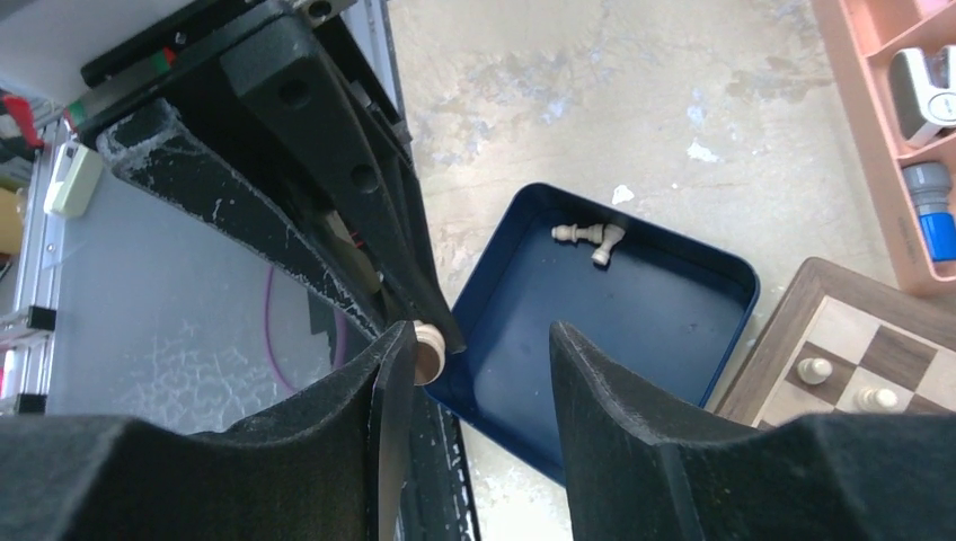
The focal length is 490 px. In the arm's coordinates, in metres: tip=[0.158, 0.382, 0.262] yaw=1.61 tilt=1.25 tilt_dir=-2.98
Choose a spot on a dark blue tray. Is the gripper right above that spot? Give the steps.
Dark blue tray: at (662, 309)
Where the gripper would land: (599, 397)
Gap right in the picture ≈ 0.053 m
Gap up in the picture ≈ 0.063 m
Picture right, in the arm's axes = (cos(yaw), sin(yaw)) = (cos(1.61), sin(1.61)) = (-0.039, 0.999)
Picture up, in the arm's axes = (-sin(yaw), cos(yaw)) = (-0.999, -0.039)
Move = gap right × picture right + gap up × picture up = 0.053 × (-0.039, 0.999) + 0.063 × (-0.999, -0.039) = (-0.065, 0.050) m
Target = tip + move = (0.158, 0.382) + (-0.065, 0.050) = (0.093, 0.432) m
Distance to move = √((-0.065)² + 0.050²) = 0.082 m
Lined up (within 0.02 m)? 0.082 ≥ 0.02, so no
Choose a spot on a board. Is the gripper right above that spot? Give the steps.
Board: at (848, 321)
Where the gripper would land: (599, 397)
Gap right in the picture ≈ 0.164 m
Gap up in the picture ≈ 0.039 m
Picture right, in the arm's axes = (cos(yaw), sin(yaw)) = (cos(1.61), sin(1.61)) = (-0.039, 0.999)
Picture up, in the arm's axes = (-sin(yaw), cos(yaw)) = (-0.999, -0.039)
Move = gap right × picture right + gap up × picture up = 0.164 × (-0.039, 0.999) + 0.039 × (-0.999, -0.039) = (-0.045, 0.162) m
Target = tip + move = (0.158, 0.382) + (-0.045, 0.162) = (0.113, 0.544) m
Distance to move = √((-0.045)² + 0.162²) = 0.168 m
Lined up (within 0.02 m)? 0.168 ≥ 0.02, so no
